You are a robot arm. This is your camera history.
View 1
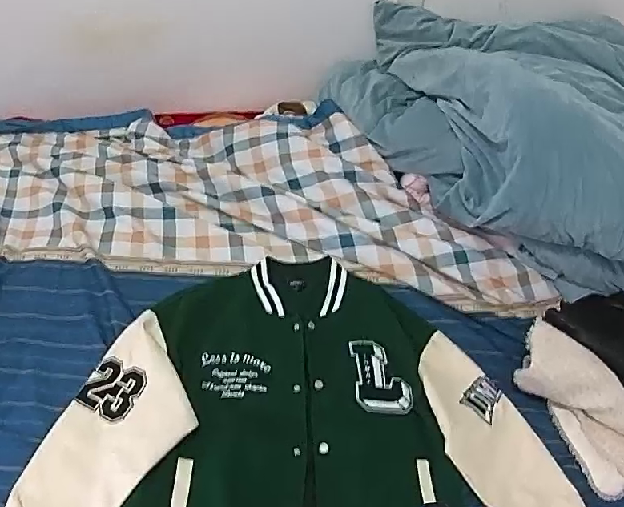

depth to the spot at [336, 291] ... 83.3 cm
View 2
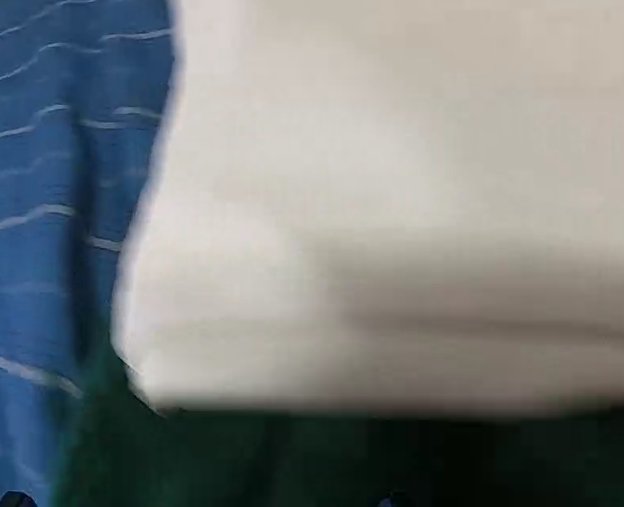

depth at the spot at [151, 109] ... 19.0 cm
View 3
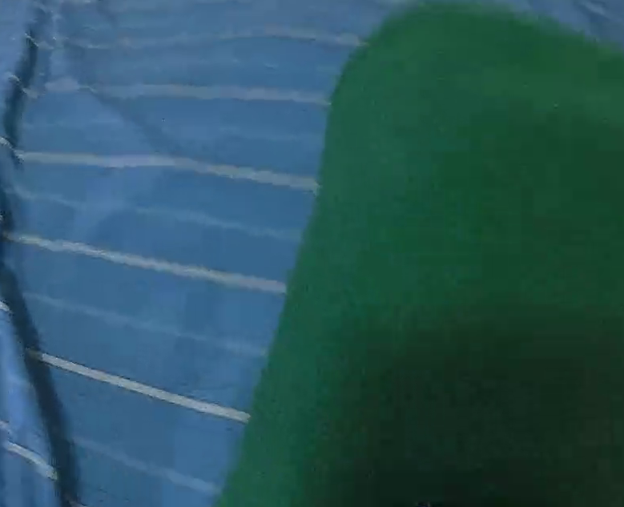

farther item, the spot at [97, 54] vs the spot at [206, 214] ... the spot at [97, 54]
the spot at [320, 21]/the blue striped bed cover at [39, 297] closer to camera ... the blue striped bed cover at [39, 297]
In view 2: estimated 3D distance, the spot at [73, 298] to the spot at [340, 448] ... 10.2 cm
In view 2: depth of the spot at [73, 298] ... 15.4 cm
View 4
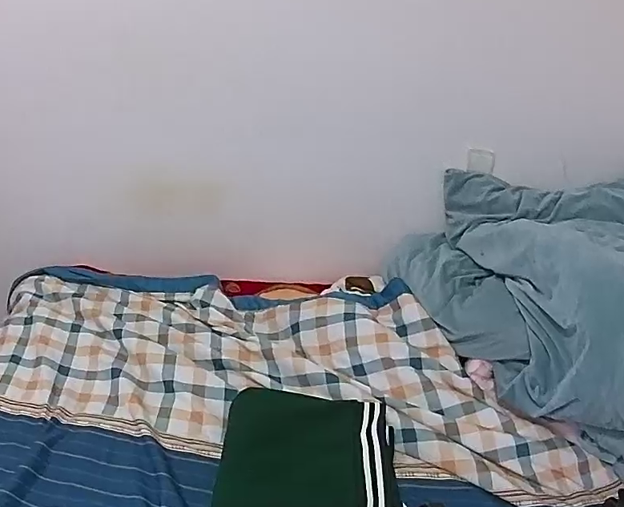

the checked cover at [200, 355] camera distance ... 99.1 cm
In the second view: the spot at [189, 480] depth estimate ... 11.5 cm
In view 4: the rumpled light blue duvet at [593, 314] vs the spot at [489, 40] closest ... the rumpled light blue duvet at [593, 314]
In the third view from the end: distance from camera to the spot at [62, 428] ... 13.0 cm
